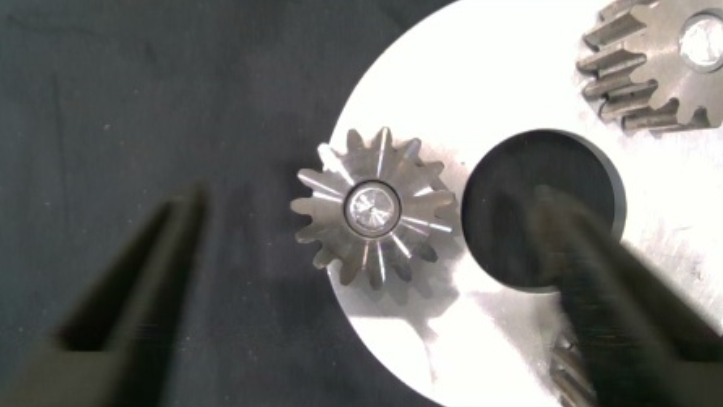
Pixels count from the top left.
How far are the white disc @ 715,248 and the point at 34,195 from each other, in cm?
21.6
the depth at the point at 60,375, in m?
0.069
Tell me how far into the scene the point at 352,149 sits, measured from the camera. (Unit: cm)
12.9
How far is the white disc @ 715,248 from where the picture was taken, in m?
0.167
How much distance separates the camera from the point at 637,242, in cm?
16.6
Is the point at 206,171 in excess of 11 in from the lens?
No.
